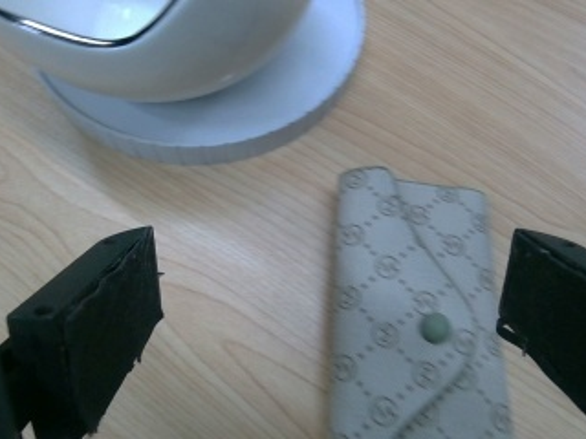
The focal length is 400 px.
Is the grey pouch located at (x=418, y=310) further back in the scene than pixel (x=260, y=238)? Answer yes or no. no
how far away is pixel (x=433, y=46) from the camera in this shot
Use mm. 221
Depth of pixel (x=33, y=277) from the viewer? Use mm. 160
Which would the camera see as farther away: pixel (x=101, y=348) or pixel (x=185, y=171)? pixel (x=185, y=171)
